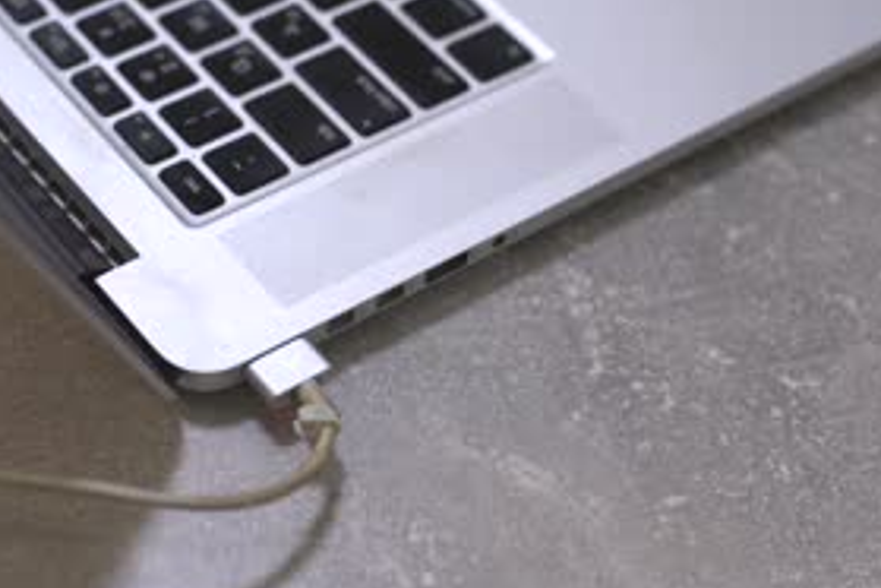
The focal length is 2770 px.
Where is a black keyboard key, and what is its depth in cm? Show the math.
Position in the image: (402, 55)
Edge pixels: (348, 14), (456, 96)
Size in pixels = √((456 - 348)² + (96 - 14)²) = 136 px
Real size ≈ 3.4 cm
Depth = focal length · real size / size in pixels = 2770 · 3.4 / 136 = 69.2 cm
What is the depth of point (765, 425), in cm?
66.1
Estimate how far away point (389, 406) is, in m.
0.657
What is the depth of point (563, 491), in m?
0.645
